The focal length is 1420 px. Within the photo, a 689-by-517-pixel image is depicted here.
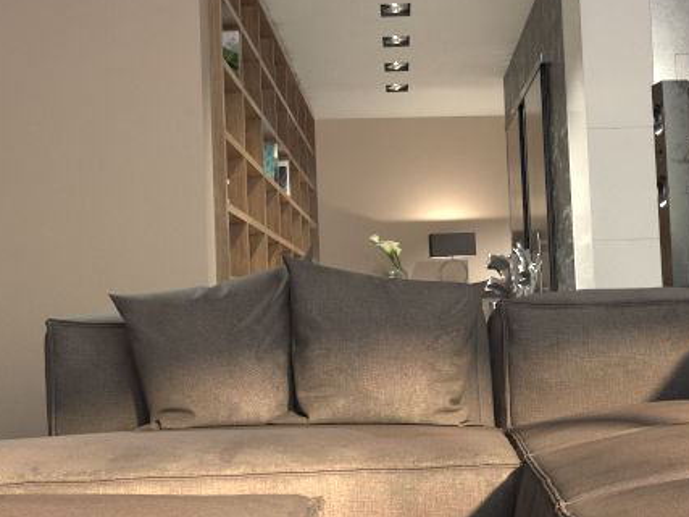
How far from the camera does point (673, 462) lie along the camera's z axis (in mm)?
1996

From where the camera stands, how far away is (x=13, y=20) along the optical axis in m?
5.80

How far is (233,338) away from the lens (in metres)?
3.15

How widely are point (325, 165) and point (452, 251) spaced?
1.41 metres

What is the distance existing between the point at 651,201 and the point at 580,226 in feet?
1.45

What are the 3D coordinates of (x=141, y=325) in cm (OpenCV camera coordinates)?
(-45, 15, 319)

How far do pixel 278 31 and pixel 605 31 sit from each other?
310 centimetres

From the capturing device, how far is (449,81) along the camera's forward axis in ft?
36.7

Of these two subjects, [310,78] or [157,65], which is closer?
[157,65]

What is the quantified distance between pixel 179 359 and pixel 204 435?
319mm

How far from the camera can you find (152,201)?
5745 mm

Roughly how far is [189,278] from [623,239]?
200cm

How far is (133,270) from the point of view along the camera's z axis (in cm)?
574

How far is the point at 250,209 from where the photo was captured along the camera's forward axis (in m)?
7.89

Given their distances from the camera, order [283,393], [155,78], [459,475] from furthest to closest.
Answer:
[155,78], [283,393], [459,475]

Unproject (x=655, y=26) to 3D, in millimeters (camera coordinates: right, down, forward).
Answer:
(1435, -1066, 6456)

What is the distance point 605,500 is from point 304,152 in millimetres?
9851

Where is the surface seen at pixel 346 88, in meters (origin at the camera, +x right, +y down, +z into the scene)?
(0.02, -1.36, 11.32)

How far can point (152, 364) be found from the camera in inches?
125

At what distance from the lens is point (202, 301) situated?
320 cm

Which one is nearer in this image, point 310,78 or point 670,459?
point 670,459

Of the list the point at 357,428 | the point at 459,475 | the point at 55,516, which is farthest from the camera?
the point at 357,428
